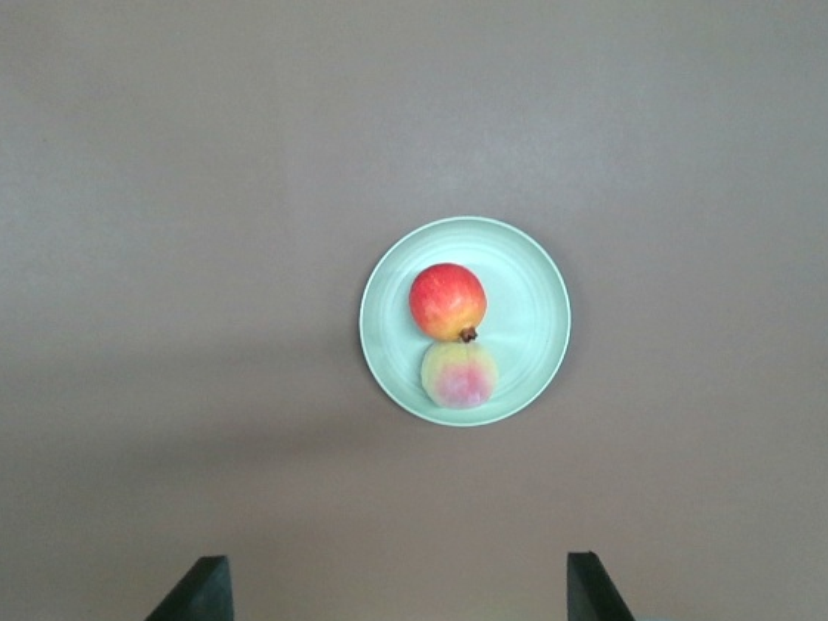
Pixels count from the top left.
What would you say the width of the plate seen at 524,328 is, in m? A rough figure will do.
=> 0.22 m
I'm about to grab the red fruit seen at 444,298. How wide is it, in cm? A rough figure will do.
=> 8 cm
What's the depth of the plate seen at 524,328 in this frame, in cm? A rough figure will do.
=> 63 cm
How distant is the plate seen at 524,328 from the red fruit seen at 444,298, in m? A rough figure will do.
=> 0.12 m
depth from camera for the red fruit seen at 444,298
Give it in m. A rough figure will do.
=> 0.55 m
